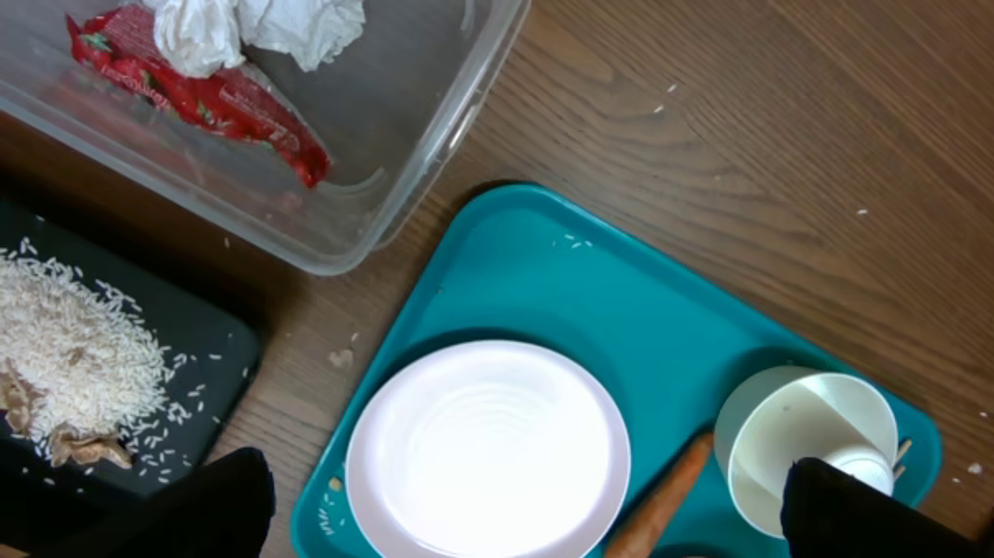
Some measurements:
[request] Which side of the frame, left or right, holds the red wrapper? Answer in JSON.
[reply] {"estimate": "left"}
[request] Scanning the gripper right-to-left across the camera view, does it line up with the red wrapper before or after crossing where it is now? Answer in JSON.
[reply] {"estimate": "after"}
